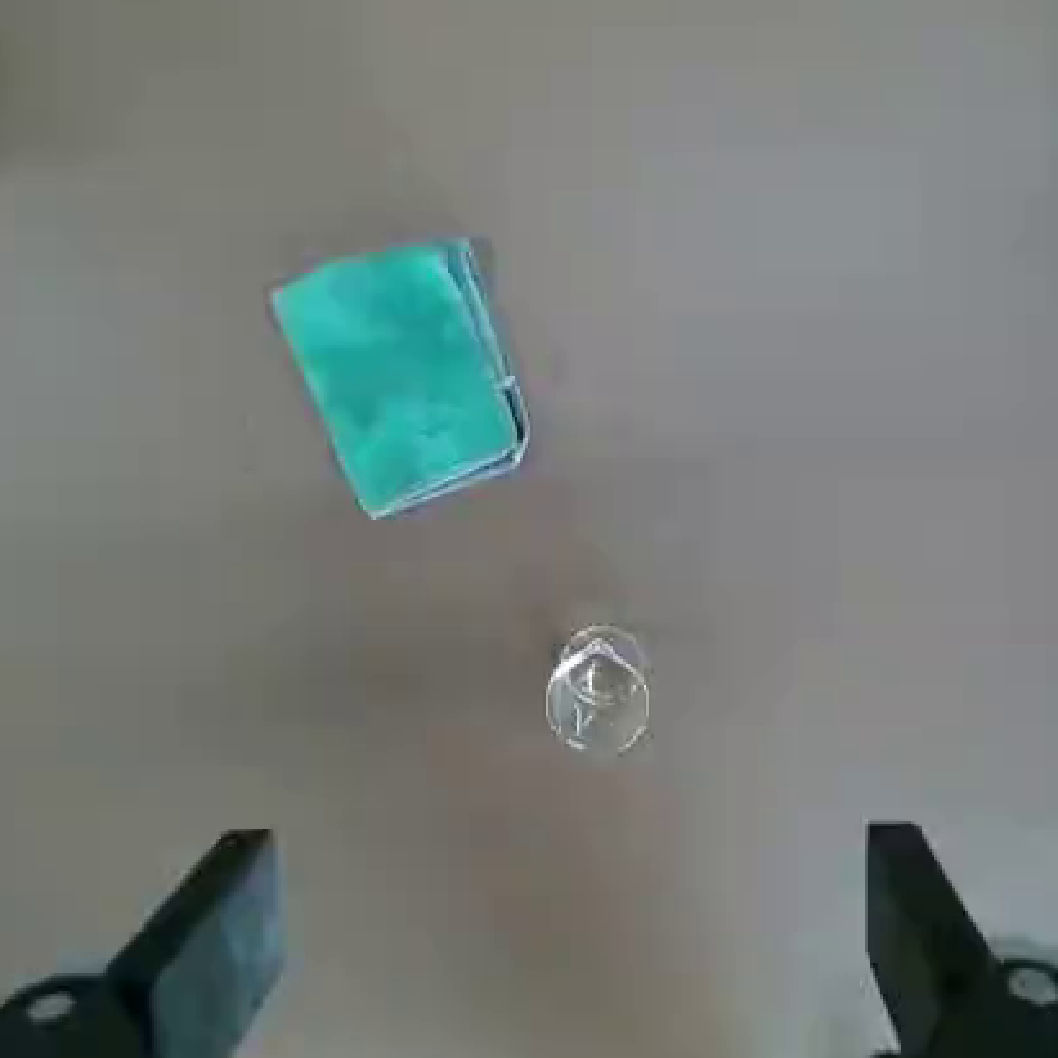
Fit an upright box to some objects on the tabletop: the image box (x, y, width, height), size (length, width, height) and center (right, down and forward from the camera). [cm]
- folded teal cloth: [273, 239, 255, 278]; [14.6, 11.6, 2.6]; [-7.1, -9.1, 60.1] cm

